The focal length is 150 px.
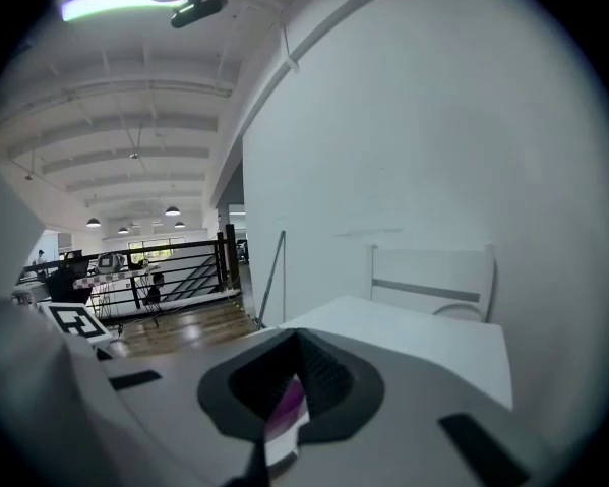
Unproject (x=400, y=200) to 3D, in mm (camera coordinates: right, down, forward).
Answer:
(285, -129, 413)

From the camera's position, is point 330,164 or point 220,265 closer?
point 330,164

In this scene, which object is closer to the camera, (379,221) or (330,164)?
(379,221)

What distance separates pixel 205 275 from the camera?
8.178 ft

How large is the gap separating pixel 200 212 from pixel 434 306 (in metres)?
7.210

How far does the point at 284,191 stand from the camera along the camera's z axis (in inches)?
35.71

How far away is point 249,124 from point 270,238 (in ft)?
4.175

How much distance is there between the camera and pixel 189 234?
17.801 feet

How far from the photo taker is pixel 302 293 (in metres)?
0.837

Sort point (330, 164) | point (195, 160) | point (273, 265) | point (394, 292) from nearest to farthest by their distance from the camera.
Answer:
point (394, 292) → point (330, 164) → point (273, 265) → point (195, 160)

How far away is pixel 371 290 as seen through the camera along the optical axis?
1.592 feet

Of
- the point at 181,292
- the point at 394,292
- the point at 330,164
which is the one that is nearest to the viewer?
the point at 394,292

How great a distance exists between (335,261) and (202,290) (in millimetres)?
2843

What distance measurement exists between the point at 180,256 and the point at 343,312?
2.853 meters

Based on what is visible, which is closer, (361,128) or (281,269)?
(361,128)

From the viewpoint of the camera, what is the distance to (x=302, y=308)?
0.849 meters

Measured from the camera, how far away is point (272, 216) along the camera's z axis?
1048 millimetres

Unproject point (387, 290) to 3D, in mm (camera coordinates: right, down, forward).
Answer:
(263, 145, 439)

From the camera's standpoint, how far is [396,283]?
0.418 meters

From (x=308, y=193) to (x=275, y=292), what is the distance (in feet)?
2.521

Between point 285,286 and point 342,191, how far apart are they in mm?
689

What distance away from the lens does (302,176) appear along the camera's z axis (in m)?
0.762

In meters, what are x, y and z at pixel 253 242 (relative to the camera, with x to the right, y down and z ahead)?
(-0.475, -0.011, 1.387)
